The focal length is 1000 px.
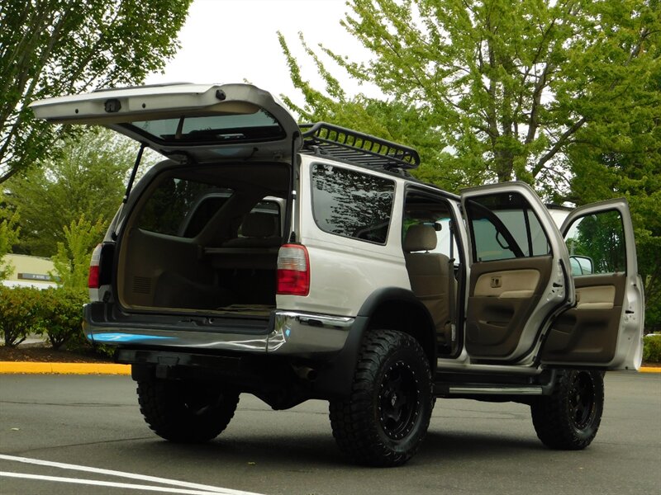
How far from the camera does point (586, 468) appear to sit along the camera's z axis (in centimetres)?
718

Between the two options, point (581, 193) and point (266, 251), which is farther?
point (581, 193)

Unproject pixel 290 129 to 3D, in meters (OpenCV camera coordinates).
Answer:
(-0.25, -0.74, 6.31)

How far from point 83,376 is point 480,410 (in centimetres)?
597

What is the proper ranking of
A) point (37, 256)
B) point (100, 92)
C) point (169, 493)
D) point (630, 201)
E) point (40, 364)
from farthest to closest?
point (37, 256)
point (630, 201)
point (40, 364)
point (100, 92)
point (169, 493)

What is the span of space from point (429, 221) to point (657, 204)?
14.2m

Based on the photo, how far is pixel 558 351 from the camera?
8.19 meters

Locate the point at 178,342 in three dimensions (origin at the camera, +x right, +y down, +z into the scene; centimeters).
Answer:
(-95, 59, 624)

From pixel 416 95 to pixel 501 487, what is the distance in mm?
16886

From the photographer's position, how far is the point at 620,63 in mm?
20891

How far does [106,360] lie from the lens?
16.7 meters

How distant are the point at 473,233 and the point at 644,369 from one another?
16292mm

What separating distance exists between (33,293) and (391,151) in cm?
671

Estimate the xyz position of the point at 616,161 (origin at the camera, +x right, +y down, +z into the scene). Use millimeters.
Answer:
(6457, -1947, 22641)

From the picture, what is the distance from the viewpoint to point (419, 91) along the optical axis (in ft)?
72.7

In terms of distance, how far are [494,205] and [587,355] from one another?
1.42m

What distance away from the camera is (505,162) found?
70.7 ft

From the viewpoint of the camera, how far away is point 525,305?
7672 mm

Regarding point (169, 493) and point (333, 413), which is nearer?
point (169, 493)

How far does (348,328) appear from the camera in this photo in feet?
20.4

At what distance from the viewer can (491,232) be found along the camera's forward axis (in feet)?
26.5

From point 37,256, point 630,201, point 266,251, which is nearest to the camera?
point 266,251

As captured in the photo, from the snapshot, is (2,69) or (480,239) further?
(2,69)
